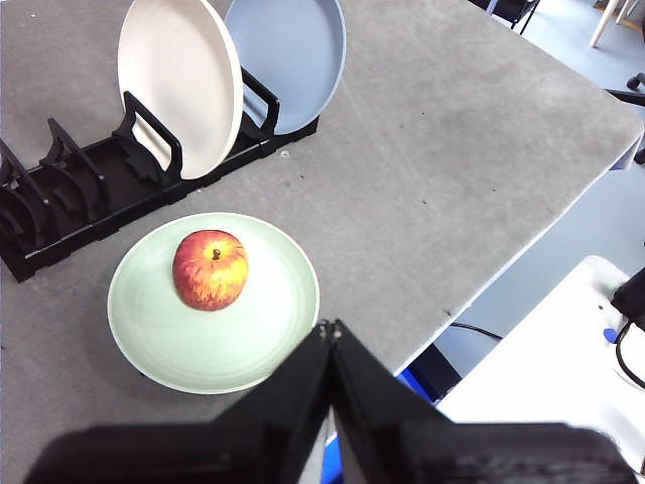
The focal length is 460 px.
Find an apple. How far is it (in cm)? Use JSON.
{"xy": [209, 264], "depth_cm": 42.7}
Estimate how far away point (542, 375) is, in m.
0.497
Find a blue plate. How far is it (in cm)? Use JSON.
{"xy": [289, 40], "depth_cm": 58.5}
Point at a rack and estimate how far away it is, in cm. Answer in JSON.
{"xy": [66, 197], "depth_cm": 49.4}
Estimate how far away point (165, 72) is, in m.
0.524
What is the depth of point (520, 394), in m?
0.480
